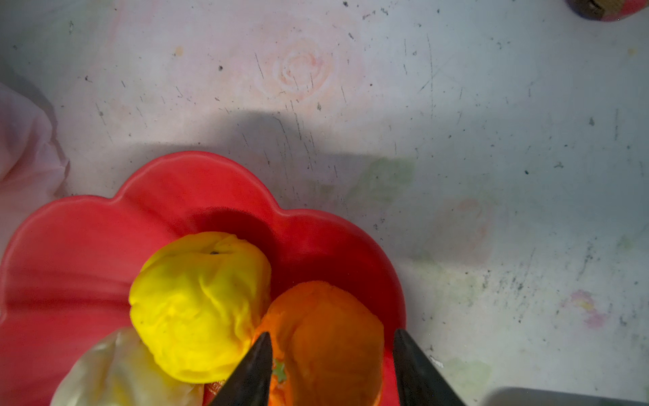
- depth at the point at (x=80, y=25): 16.7 cm.
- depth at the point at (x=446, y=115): 15.3 cm.
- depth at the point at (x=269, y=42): 15.9 cm.
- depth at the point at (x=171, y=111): 16.5 cm.
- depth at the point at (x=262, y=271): 12.5 cm.
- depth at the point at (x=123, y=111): 16.7 cm.
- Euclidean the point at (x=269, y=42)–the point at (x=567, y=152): 21.1 cm.
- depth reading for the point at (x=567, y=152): 14.9 cm.
